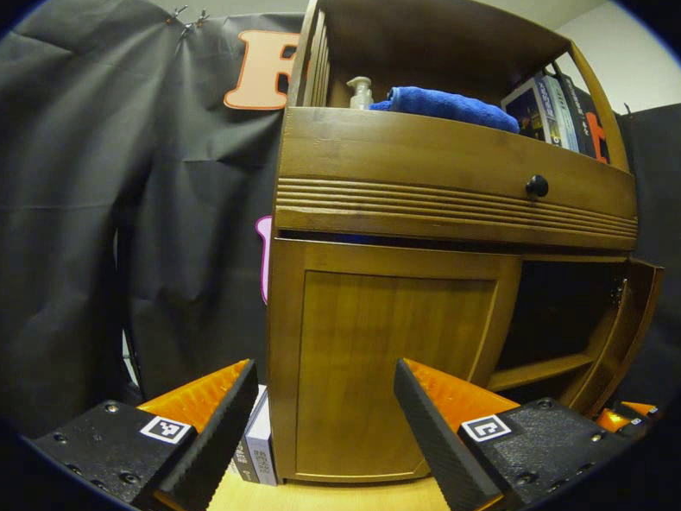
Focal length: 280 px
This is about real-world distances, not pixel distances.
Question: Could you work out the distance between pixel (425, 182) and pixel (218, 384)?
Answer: Roughly 9.8 in.

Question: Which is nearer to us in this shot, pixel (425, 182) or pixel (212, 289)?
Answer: It looks like pixel (425, 182) is nearer.

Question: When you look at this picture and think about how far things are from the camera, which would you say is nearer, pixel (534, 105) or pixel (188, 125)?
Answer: The closer one is pixel (534, 105).

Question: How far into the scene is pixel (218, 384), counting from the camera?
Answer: Roughly 4.4 in from the viewpoint.

